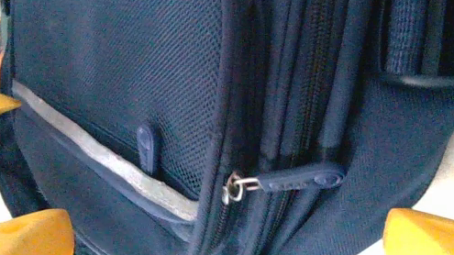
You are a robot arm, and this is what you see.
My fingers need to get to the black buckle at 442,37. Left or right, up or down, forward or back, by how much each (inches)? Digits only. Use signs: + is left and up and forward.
-2.4, 1.7, 1.2
